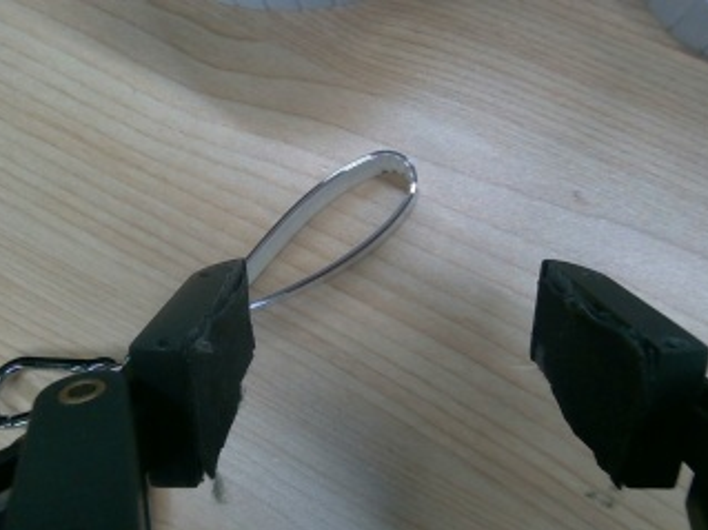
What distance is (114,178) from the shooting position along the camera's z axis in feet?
0.487

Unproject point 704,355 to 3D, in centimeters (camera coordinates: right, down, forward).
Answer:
(4.7, 1.2, 6.4)

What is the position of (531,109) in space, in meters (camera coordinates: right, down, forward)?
(0.049, -0.043, 0.132)

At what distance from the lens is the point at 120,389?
66 millimetres

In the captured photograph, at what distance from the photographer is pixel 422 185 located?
13.5 centimetres

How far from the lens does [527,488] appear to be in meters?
0.128

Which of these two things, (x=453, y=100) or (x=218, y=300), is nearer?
(x=218, y=300)

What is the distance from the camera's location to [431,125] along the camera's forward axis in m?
0.136

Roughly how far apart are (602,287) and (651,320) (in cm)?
1.3

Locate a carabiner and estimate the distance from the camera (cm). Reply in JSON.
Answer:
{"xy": [16, 384], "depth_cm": 15.1}

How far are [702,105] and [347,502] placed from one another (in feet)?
0.472

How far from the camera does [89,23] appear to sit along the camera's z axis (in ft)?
0.498

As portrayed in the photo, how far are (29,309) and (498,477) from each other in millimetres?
149

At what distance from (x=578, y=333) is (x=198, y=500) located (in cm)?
11.7

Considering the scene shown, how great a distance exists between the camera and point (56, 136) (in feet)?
0.498

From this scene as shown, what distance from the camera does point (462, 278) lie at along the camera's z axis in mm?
133

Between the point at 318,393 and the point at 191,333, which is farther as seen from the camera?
the point at 318,393
